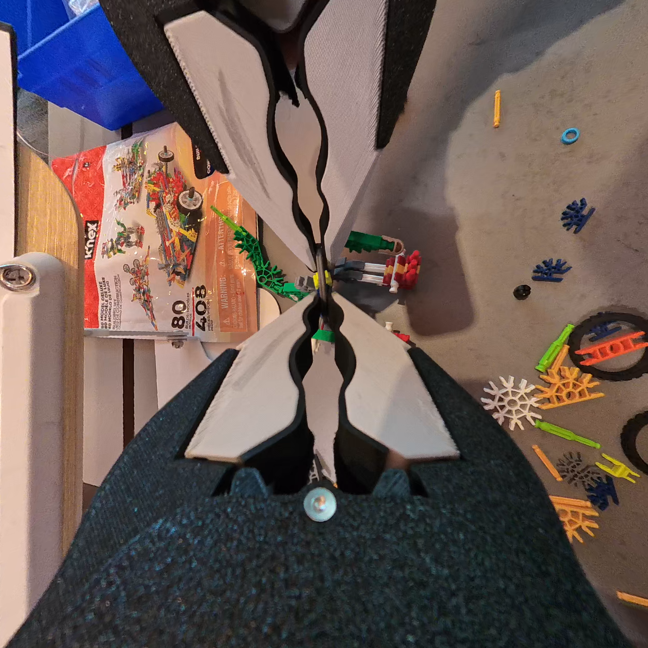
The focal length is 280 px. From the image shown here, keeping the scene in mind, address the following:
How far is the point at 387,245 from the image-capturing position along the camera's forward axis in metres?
0.186

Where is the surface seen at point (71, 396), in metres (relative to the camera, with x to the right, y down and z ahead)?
(-0.126, 0.036, 0.140)

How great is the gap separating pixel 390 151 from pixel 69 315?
25.3 centimetres

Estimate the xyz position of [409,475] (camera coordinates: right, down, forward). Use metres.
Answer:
(0.019, 0.033, 0.061)

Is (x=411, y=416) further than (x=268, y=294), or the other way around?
(x=268, y=294)

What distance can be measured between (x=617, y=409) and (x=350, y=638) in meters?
0.240

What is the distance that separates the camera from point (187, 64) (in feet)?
0.279

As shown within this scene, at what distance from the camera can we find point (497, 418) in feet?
0.665

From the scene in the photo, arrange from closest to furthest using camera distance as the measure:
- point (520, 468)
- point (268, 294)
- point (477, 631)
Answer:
point (477, 631)
point (520, 468)
point (268, 294)

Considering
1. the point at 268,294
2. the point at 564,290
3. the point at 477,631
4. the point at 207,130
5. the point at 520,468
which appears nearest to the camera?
the point at 477,631

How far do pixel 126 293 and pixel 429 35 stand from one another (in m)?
0.401

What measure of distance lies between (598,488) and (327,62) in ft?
0.919

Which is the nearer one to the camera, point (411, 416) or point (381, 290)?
point (411, 416)

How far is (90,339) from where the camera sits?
14.79 inches

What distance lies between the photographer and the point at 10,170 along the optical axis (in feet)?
0.429

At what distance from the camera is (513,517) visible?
0.052 metres

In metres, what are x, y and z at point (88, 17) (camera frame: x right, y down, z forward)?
(-0.189, -0.245, 0.226)

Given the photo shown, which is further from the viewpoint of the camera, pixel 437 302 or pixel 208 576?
pixel 437 302

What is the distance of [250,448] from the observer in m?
0.064

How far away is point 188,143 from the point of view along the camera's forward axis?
0.972ft

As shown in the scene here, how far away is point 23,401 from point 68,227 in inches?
3.34

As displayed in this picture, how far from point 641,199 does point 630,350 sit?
99 millimetres

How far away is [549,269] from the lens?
196 mm
